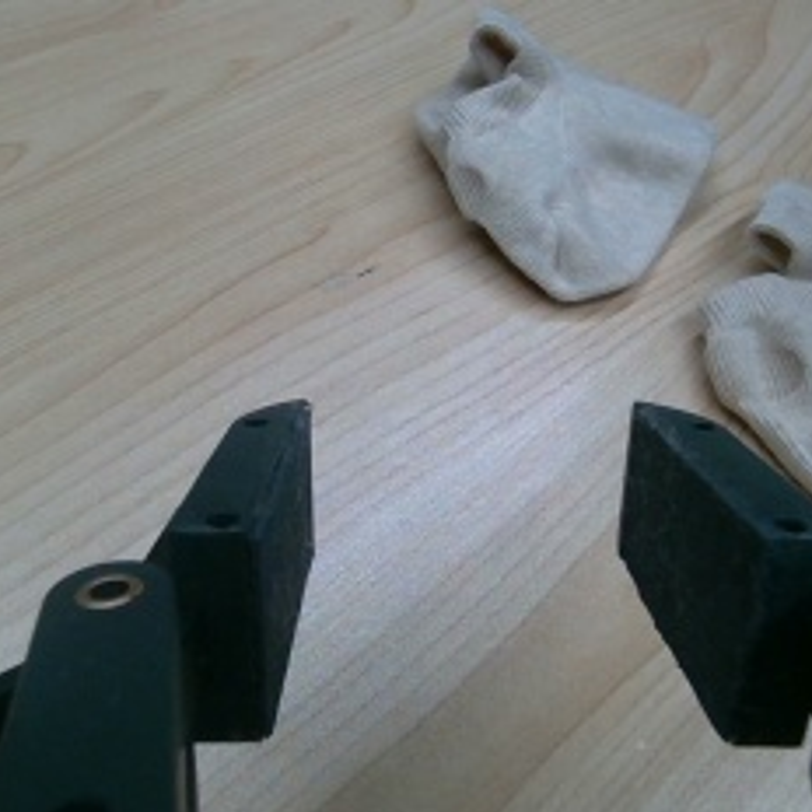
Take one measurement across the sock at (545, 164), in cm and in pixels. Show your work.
True size: about 8.7 cm
Edge pixels: (429, 102), (667, 230)
Size in the image = sqrt((667 - 429)^2 + (230 - 102)^2) = 270 px
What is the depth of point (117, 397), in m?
0.180
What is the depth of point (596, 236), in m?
0.207
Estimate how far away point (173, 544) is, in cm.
7.3
